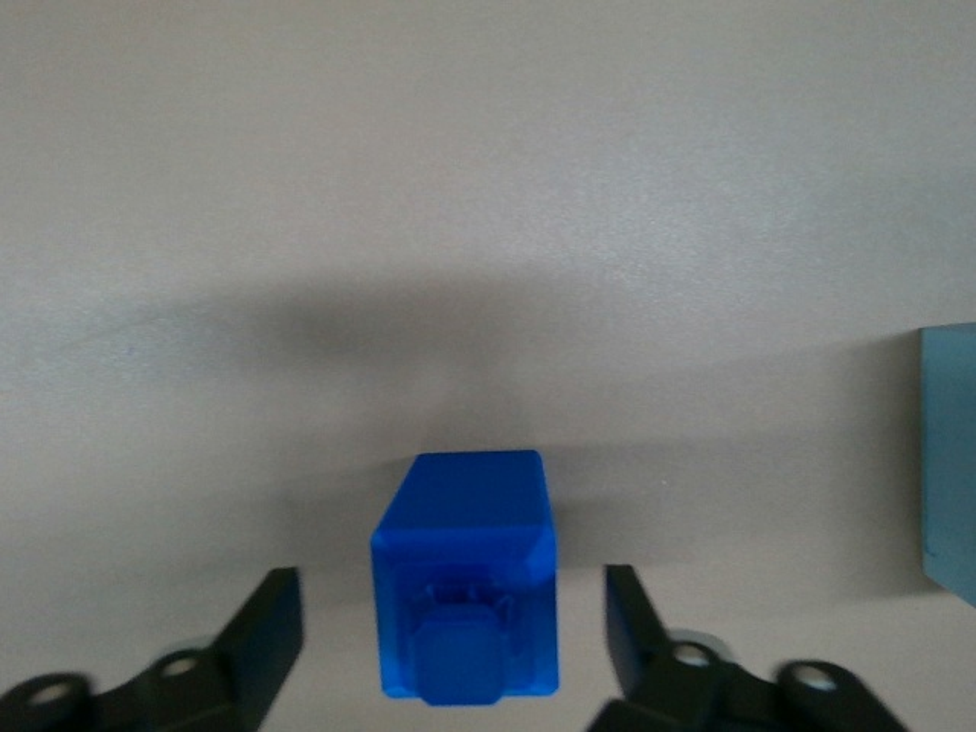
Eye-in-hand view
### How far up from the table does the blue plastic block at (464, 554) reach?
It's 8.4 centimeters tall.

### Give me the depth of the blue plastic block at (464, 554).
14.0 centimeters.

